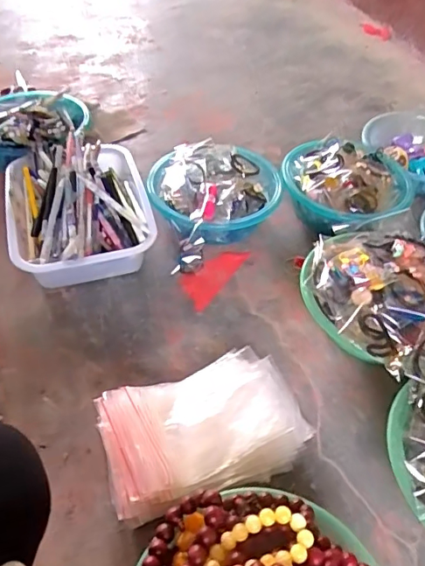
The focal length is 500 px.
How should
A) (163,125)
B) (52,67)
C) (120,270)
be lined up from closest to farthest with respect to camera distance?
(120,270) < (163,125) < (52,67)

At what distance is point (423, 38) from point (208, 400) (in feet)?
4.263

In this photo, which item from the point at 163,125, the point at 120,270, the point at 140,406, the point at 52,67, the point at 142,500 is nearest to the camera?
the point at 142,500

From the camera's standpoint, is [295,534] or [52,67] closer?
[295,534]

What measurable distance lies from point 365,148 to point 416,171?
108mm

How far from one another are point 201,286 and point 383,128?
0.540 meters

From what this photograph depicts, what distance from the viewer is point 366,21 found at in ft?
5.004

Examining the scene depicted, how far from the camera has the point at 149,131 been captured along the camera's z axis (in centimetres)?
108.2

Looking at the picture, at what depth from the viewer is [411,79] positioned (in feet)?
4.253

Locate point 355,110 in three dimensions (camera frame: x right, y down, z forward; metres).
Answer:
(0.333, -0.401, 1.154)

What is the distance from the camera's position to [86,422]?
2.048ft

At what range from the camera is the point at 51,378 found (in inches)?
26.19

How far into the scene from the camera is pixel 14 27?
56.33 inches

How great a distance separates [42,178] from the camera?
81.4cm

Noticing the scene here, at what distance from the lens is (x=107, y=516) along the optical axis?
1.795 ft

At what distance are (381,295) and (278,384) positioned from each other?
0.577 feet

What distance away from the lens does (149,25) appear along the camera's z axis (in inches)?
54.48

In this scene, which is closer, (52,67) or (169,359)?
(169,359)

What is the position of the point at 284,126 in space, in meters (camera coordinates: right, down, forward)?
(0.156, -0.339, 1.074)

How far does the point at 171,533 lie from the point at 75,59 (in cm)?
119.2

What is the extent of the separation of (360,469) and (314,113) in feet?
2.530

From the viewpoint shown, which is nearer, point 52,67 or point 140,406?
point 140,406

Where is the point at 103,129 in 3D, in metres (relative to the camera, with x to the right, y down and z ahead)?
(-0.228, -0.323, 1.042)
